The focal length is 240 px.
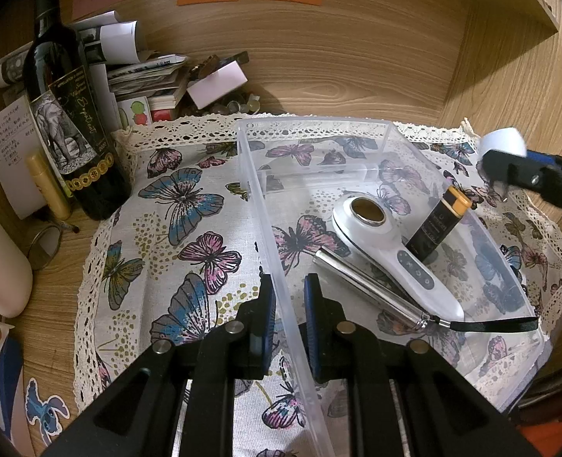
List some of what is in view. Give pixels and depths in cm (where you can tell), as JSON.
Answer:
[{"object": "silver pen-shaped flashlight", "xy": [368, 290], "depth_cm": 16.3}, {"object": "clear plastic bin", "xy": [368, 124]}, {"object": "butterfly-print cloth", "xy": [182, 211], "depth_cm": 21.5}, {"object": "dark wine bottle", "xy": [73, 125]}]

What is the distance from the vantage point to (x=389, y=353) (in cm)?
6.7

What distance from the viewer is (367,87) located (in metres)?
0.354

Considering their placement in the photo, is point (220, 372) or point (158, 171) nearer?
point (220, 372)

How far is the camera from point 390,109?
39.2cm

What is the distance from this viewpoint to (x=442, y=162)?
31.9 centimetres

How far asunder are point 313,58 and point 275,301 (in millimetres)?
365

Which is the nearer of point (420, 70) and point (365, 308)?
point (365, 308)

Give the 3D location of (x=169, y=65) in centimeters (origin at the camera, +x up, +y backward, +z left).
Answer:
(17.3, -19.1, 12.2)

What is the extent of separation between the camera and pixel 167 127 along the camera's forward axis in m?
0.239

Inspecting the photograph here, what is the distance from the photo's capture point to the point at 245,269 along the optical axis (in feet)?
0.600

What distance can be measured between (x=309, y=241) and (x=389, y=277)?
0.074 m

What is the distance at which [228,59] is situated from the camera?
0.243 m

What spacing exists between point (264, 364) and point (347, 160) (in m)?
0.224

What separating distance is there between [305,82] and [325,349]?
38.3 cm

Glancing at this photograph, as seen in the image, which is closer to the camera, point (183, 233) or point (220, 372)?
point (220, 372)

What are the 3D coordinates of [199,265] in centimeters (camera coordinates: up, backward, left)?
(-3.0, -18.2, 6.5)

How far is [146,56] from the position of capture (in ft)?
0.684
